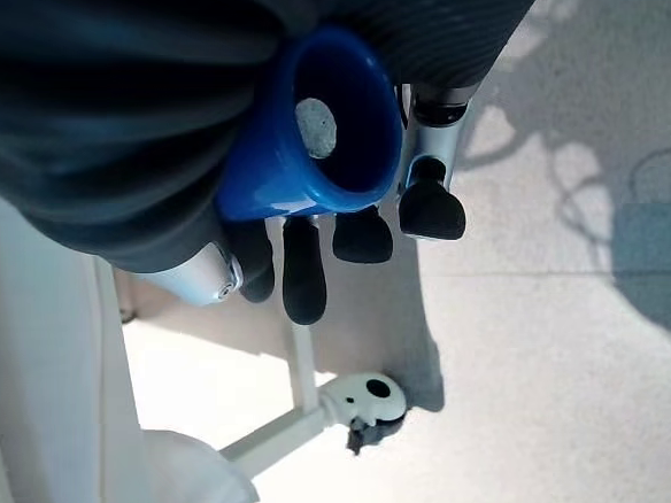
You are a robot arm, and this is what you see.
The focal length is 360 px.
Q1. Need to know if pixel (430, 288) is further from the camera than pixel (270, 171).
a. Yes
b. No
A1. a.

Q2. Using depth, how far is pixel (270, 171) from pixel (432, 37)?
a. 33 millimeters
b. 23 millimeters
c. 48 millimeters
A2. c.

Q3. Distance of pixel (468, 325) from the lens?
a. 1230 millimeters
b. 2560 millimeters
c. 284 millimeters
d. 591 millimeters
A3. d.

Q4. depth of pixel (432, 37)
a. 140 millimeters
b. 87 millimeters
A4. b.

Q5. What's the range from the camera to pixel (371, 333)?
a. 728 millimeters
b. 1129 millimeters
A5. a.

Q6. Estimate the distance between the camera and pixel (146, 120).
a. 51 millimeters
b. 85 millimeters
A6. a.

Q7. Tell me the distance from the camera to pixel (255, 232).
a. 332 millimeters
b. 108 millimeters
c. 584 millimeters
d. 189 millimeters
A7. b.

